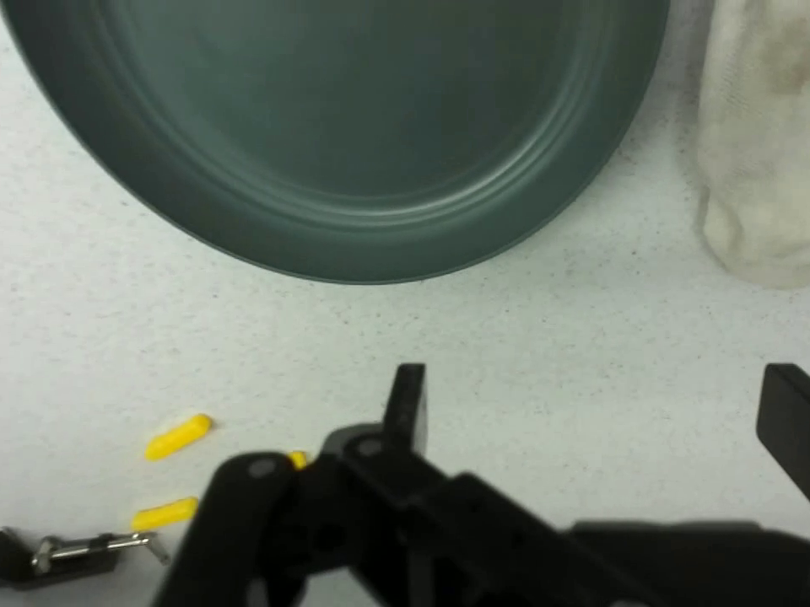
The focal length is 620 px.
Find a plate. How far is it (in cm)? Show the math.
Position in the image: (361, 137)
Opposite edges: (83, 141), (618, 141)
Apparent span = 618 - 83 = 535 px
Actual span ≈ 23.3 cm
Distance = focal length × actual span / apparent span = 620 × 23.3 / 535 = 27.0 cm
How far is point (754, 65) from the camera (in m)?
0.288
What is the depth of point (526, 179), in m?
0.304
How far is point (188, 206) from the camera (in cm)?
29.5
